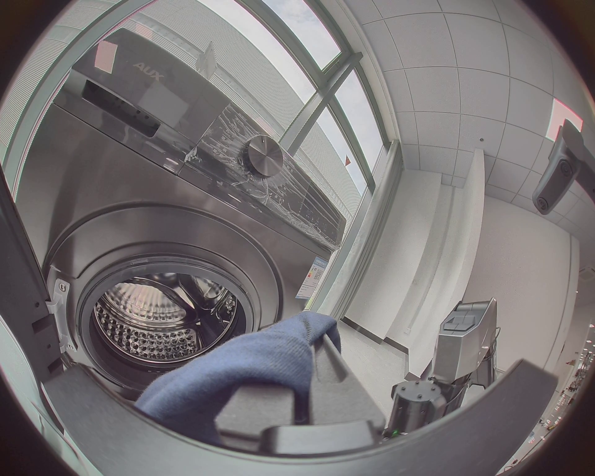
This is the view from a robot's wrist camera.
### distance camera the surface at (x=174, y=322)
42.1 cm

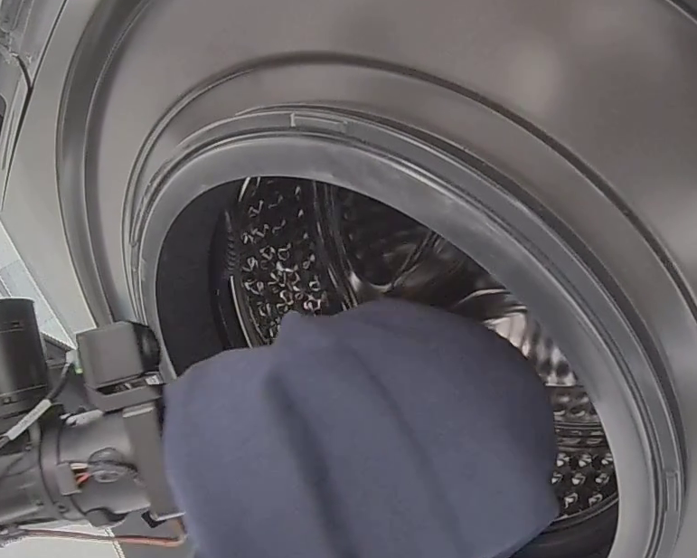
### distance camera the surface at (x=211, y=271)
31.1 cm

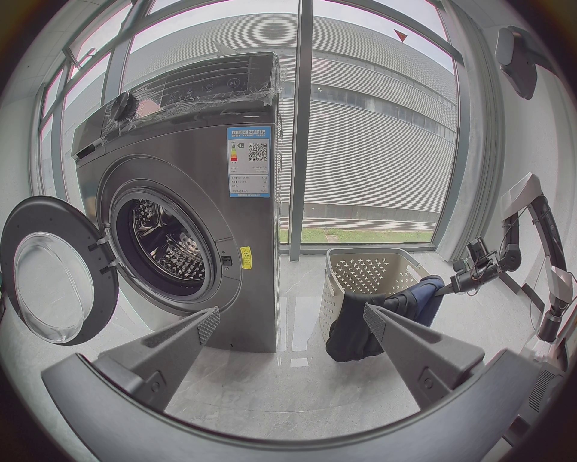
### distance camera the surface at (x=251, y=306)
36.3 cm

